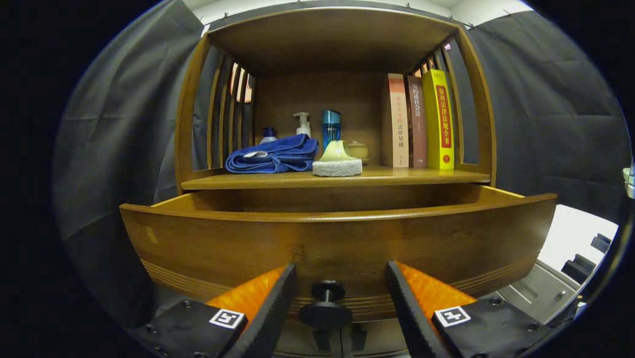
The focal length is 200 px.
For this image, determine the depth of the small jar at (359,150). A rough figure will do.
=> ~538 millimetres
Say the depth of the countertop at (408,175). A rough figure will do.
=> ~277 millimetres
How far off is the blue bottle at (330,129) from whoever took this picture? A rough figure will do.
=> ~564 millimetres
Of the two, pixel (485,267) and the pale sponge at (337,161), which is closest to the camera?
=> pixel (485,267)
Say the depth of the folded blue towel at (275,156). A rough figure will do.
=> ~384 millimetres
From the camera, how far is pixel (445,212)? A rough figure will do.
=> ~128 millimetres
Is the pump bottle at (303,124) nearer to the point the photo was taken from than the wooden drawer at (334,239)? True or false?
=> false
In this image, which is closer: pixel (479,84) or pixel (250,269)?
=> pixel (250,269)
